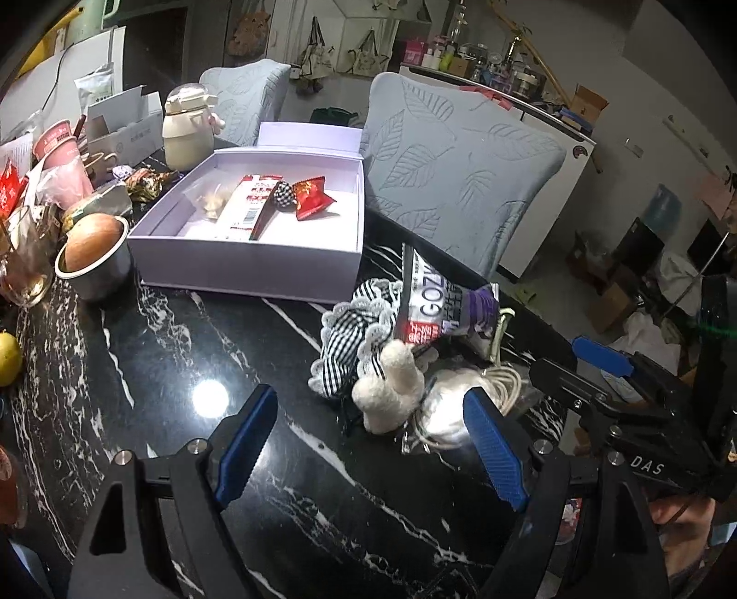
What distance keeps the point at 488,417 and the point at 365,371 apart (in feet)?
0.286

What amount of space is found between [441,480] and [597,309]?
6.665 ft

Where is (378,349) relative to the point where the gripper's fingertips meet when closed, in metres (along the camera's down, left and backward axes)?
(-0.012, -0.007, -0.037)

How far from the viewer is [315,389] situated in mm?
179

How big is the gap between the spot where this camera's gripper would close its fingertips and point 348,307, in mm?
72

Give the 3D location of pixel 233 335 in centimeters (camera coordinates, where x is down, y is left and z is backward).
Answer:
(1.9, 10.9, -21.2)

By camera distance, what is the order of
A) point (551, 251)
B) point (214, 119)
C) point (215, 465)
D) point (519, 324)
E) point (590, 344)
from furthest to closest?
point (551, 251), point (214, 119), point (519, 324), point (590, 344), point (215, 465)

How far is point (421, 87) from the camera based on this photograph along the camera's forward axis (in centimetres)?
48.3

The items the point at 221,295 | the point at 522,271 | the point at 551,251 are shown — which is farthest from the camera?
the point at 551,251

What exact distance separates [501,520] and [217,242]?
0.305 meters

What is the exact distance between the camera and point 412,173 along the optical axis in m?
0.545

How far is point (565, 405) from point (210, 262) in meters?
0.273

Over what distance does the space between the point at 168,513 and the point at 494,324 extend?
0.871ft

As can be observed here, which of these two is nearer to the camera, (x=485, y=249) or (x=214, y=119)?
(x=214, y=119)

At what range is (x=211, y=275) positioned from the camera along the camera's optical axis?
22.2cm

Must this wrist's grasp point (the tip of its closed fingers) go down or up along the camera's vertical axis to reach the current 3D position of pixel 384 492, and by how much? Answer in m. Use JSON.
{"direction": "down", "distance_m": 0.083}

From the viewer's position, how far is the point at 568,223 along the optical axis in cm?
191.8

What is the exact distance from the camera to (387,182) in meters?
0.574

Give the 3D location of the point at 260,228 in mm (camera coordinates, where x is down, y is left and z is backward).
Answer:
(-94, 120, -294)

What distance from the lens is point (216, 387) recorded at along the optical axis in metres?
0.181

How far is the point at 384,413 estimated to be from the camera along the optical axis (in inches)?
5.88

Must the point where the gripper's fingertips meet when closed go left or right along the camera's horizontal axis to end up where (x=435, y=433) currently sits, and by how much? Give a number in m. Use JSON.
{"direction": "right", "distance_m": 0.047}

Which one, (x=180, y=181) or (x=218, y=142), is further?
(x=218, y=142)

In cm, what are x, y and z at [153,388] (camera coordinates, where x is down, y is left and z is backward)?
(5.9, 16.4, -16.5)

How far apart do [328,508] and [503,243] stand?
539 millimetres

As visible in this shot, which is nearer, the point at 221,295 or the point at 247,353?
the point at 247,353

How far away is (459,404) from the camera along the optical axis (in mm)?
183
